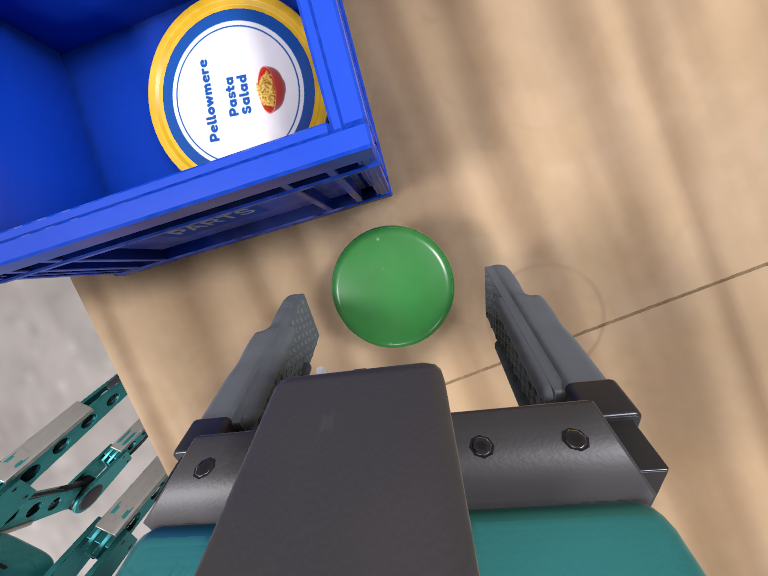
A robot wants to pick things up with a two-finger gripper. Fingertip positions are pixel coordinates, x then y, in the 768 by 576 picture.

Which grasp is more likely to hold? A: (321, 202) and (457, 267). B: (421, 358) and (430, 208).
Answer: B

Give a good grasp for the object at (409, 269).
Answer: [[340, 237], [451, 327]]

